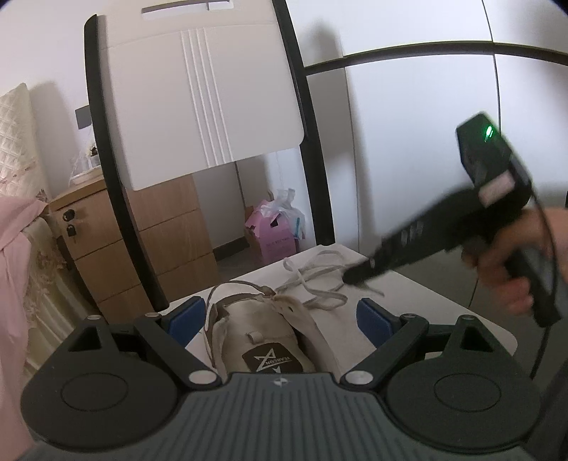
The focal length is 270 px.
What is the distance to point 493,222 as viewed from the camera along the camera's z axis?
0.496 ft

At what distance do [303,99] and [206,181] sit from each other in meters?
0.859

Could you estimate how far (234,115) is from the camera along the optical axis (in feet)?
1.209

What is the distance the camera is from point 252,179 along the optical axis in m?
1.144

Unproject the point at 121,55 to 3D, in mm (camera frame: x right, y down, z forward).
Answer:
(-233, -267, 270)

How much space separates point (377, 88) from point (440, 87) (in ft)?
0.503

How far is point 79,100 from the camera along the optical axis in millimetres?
730

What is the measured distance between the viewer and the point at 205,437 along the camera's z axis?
4.0cm

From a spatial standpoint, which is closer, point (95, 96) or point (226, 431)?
point (226, 431)

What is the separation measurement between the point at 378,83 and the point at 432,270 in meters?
0.434

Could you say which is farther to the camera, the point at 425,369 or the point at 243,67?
the point at 243,67

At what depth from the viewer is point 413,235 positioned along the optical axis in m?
0.177

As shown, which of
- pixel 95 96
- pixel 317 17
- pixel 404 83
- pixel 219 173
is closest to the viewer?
pixel 95 96

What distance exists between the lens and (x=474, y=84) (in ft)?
0.995

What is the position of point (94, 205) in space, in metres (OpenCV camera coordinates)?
(-0.472, -0.082, 0.556)

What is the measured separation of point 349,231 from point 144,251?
556 millimetres

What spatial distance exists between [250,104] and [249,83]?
0.122ft

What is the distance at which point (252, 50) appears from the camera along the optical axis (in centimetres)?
35.1

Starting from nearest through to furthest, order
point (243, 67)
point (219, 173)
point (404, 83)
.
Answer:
1. point (243, 67)
2. point (404, 83)
3. point (219, 173)

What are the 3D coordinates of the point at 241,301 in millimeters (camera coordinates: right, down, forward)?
(-38, 63, 256)

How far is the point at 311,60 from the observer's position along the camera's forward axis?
0.591 m

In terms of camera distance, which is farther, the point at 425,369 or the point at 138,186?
the point at 138,186

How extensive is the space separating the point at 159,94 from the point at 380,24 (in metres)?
0.456
